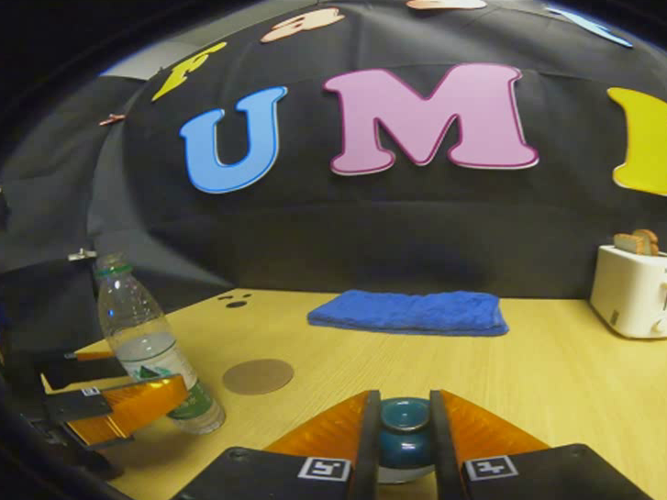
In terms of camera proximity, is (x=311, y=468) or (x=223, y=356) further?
(x=223, y=356)

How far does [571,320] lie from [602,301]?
80 mm

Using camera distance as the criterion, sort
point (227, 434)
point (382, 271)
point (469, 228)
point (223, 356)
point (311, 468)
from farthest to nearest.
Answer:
point (382, 271) → point (469, 228) → point (223, 356) → point (227, 434) → point (311, 468)

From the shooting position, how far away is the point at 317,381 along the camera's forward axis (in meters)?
0.315

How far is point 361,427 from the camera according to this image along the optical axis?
90mm

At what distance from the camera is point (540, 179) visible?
396 millimetres

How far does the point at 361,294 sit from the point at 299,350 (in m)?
0.251

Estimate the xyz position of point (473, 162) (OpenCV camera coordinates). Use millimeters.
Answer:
(240, -197, 441)

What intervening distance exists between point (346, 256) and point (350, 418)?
0.540m

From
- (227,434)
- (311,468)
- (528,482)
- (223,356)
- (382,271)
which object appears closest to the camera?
(528,482)

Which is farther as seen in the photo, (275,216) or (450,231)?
(275,216)

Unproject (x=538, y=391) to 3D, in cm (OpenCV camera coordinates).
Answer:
(22.3, 17.3, 20.6)

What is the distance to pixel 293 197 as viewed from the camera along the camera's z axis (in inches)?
24.48

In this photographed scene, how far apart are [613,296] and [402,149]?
492 millimetres

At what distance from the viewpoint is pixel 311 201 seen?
609 millimetres

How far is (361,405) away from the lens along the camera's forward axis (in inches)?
4.44

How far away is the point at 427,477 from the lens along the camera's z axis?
0.132 m

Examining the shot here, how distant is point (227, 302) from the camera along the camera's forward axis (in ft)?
2.370

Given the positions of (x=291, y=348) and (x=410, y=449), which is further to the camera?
(x=291, y=348)

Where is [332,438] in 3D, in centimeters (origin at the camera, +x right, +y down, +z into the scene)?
(-0.5, 7.8, 8.1)

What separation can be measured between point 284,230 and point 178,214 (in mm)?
335

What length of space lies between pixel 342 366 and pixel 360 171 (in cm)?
40.6

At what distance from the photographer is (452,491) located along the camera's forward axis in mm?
41
